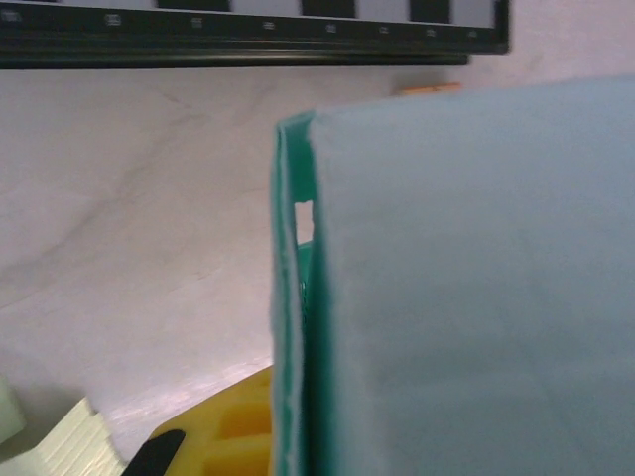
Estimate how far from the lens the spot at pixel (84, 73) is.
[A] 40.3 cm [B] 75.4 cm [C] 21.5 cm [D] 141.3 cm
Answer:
C
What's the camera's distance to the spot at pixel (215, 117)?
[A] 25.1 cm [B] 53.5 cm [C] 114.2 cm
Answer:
A
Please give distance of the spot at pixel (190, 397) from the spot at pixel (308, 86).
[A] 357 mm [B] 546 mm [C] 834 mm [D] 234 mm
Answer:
D
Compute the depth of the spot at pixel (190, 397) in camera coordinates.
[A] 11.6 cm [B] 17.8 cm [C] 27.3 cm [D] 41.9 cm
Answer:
C
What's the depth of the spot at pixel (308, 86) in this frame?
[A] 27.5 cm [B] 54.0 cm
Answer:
A
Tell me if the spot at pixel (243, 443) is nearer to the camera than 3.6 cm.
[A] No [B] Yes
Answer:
A
